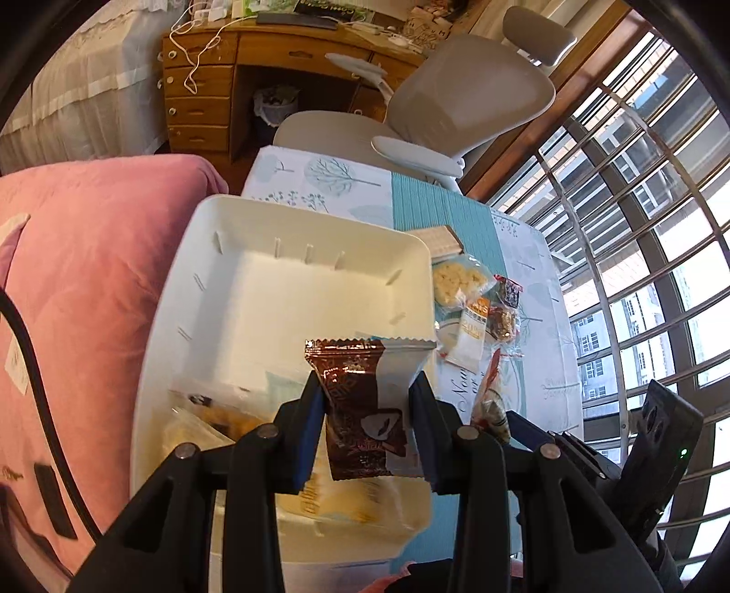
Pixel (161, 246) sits 42 centimetres from the camera.
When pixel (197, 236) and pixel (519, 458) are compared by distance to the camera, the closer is pixel (519, 458).
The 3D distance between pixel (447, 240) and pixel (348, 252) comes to 19 centimetres.
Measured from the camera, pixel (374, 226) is 28 centimetres away.
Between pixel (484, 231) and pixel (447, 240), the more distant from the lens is pixel (484, 231).
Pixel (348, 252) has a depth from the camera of 32 centimetres.
